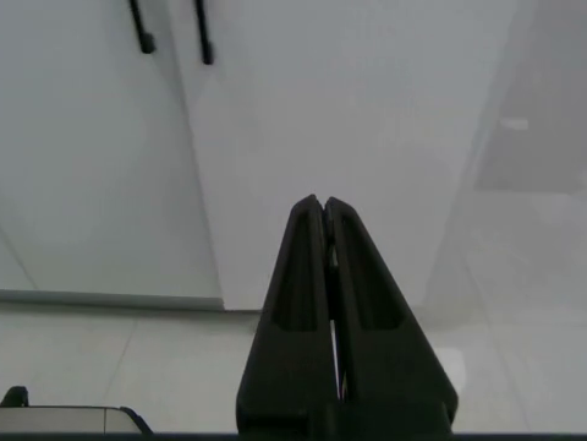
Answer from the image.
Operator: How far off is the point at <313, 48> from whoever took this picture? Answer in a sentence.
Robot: The camera sees the point at <313, 48> at a depth of 45.4 centimetres.
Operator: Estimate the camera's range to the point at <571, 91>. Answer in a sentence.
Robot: From the lens, the point at <571, 91> is about 105.3 centimetres away.
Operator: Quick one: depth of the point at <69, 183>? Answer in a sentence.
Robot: Relative to the camera, the point at <69, 183> sits at a depth of 62.7 centimetres.
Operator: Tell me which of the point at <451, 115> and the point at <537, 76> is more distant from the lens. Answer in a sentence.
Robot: Given the point at <451, 115> and the point at <537, 76>, the farther one from the lens is the point at <537, 76>.
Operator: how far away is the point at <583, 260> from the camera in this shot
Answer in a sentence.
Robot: The camera's distance to the point at <583, 260> comes out to 97.2 centimetres.
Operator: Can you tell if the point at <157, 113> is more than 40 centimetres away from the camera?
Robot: yep
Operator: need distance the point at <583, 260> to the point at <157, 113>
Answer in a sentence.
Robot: The actual distance between the point at <583, 260> and the point at <157, 113> is close to 103.7 centimetres.
